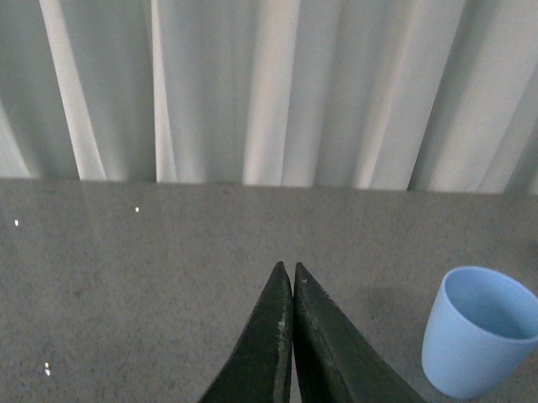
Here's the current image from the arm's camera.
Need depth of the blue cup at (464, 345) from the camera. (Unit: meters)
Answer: Somewhere near 0.294 m.
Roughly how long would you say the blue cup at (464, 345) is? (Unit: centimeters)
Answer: Roughly 11.8 cm at its longest.
